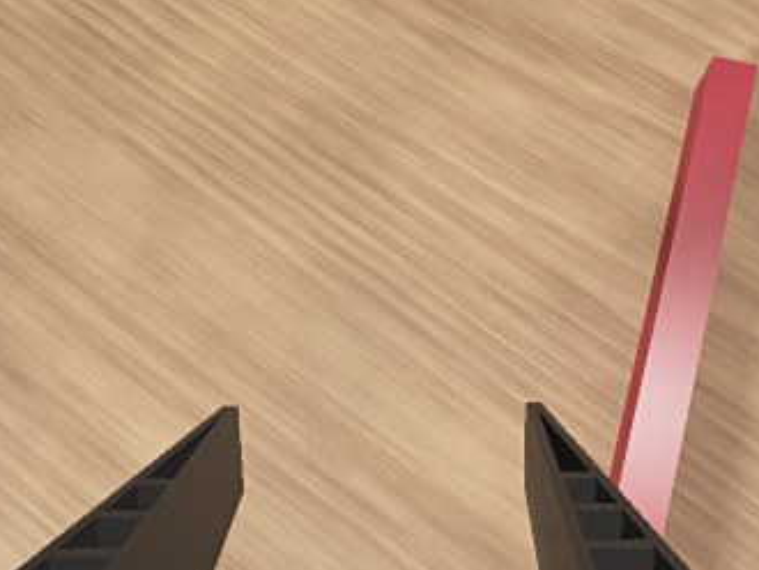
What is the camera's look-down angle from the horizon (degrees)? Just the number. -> 76
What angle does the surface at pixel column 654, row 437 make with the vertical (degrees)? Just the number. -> 90
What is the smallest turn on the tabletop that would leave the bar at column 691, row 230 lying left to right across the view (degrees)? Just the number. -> 73
